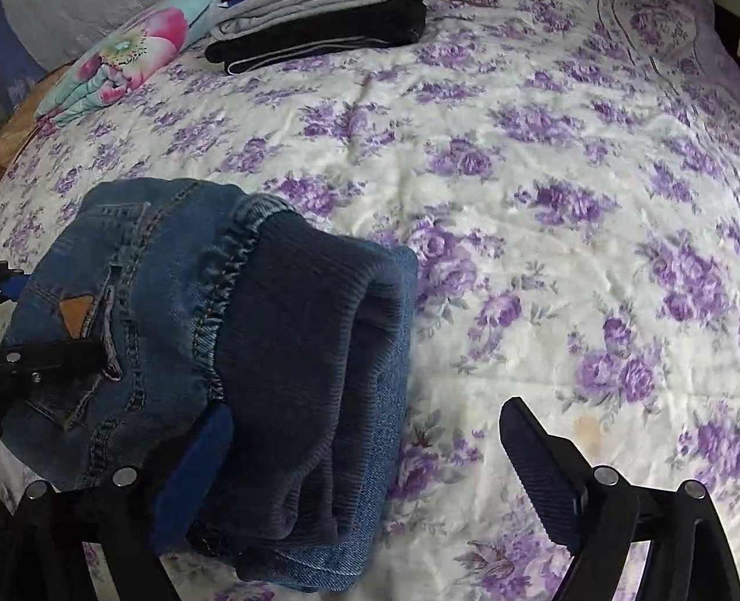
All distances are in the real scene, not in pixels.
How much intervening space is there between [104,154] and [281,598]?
491mm

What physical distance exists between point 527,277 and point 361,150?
145 millimetres

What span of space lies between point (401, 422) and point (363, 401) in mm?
29

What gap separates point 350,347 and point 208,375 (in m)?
0.05

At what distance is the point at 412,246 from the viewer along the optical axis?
182 millimetres

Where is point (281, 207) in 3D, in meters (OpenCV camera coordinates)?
(-0.029, -0.031, 0.113)

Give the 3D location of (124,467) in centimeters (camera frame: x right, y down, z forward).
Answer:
(-5.8, 4.0, 6.3)

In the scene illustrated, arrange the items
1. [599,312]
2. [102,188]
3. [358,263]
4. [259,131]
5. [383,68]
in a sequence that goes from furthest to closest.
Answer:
[383,68], [259,131], [102,188], [599,312], [358,263]

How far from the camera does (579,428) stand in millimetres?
120

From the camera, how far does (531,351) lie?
0.466 ft

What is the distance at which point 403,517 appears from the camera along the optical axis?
115 millimetres

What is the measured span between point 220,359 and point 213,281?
1.00 inches

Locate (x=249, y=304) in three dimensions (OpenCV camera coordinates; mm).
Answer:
(-36, 1, 104)

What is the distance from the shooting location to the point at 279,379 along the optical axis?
98 mm

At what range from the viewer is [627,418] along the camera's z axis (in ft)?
0.38

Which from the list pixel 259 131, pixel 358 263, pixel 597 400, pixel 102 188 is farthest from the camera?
pixel 259 131

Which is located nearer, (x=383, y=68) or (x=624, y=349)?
(x=624, y=349)

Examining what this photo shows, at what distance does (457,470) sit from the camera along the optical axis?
12.1 centimetres

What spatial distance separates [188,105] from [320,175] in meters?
0.27

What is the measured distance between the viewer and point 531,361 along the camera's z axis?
5.50 inches

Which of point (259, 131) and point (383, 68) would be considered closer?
point (259, 131)

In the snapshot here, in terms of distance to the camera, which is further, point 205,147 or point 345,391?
point 205,147

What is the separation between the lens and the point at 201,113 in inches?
12.85
